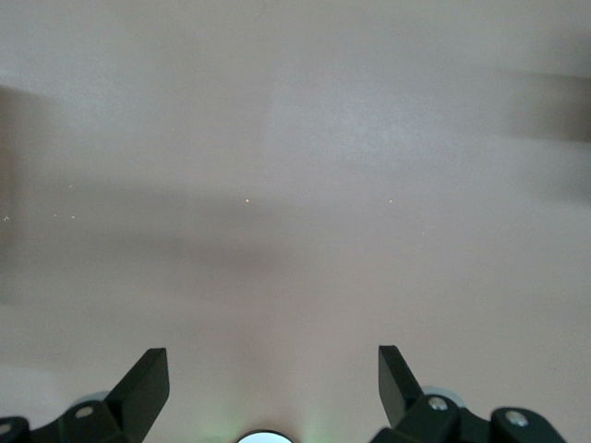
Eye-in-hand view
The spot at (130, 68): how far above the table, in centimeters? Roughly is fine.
0 cm
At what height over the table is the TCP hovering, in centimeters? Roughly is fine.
46 cm
